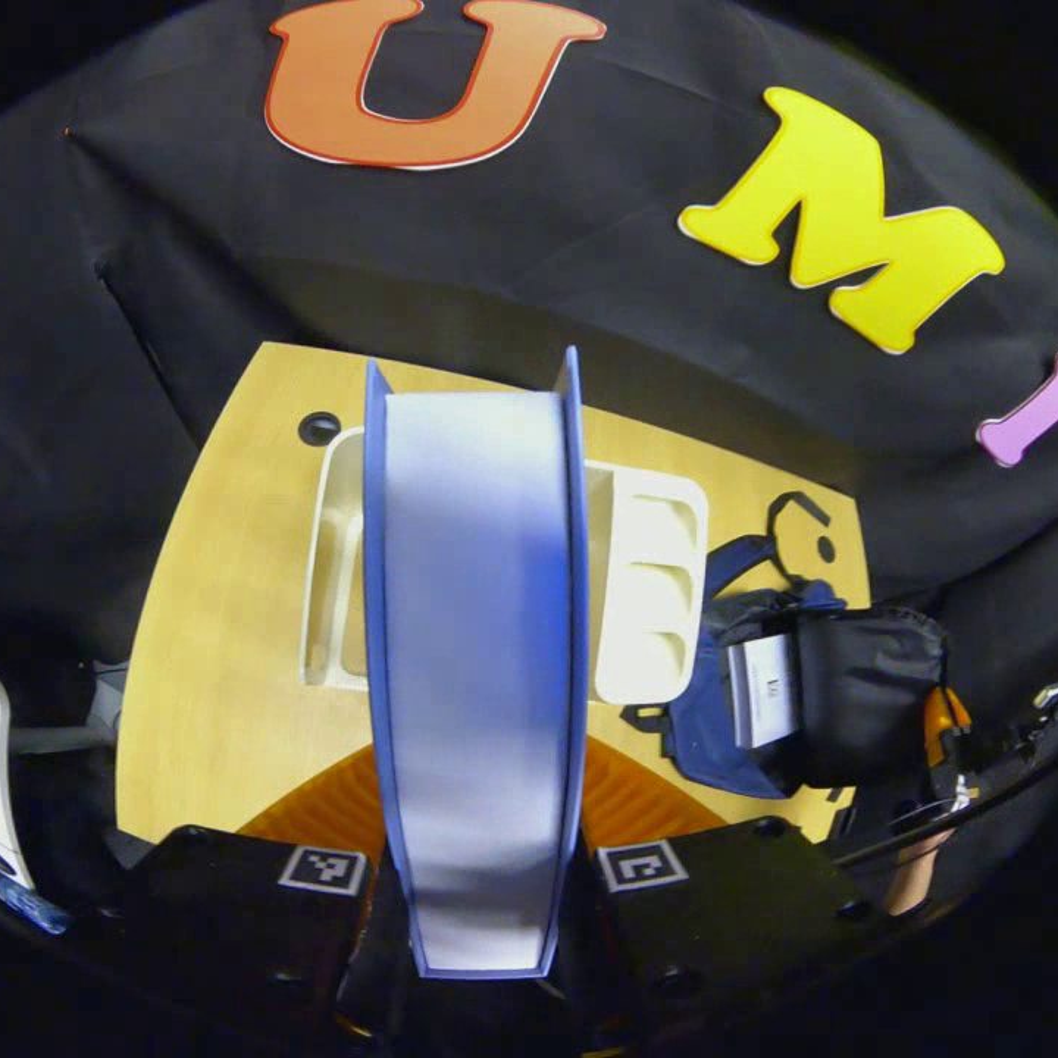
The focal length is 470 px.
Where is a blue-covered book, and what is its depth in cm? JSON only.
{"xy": [473, 648], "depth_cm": 9.5}
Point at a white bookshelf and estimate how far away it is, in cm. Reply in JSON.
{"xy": [648, 594], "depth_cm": 38.4}
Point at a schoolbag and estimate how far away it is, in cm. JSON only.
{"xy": [801, 691], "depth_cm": 46.7}
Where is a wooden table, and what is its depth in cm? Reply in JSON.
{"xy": [212, 648], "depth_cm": 41.6}
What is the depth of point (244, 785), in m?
0.37
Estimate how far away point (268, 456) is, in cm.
50.9
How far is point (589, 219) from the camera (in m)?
0.33
